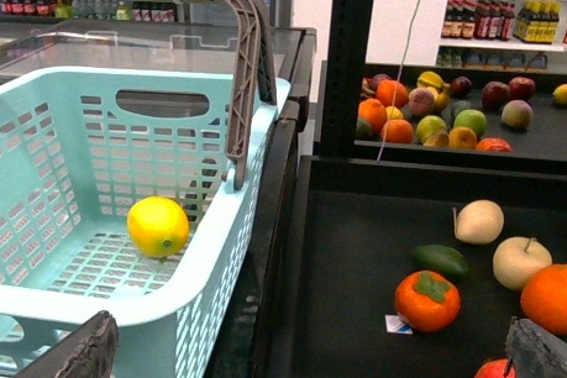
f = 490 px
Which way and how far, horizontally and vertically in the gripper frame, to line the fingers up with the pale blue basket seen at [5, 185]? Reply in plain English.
You'd move 25.6 centimetres to the left and 12.8 centimetres down.
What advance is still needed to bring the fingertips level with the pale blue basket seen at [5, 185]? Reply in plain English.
34.3 centimetres from the fingertips.
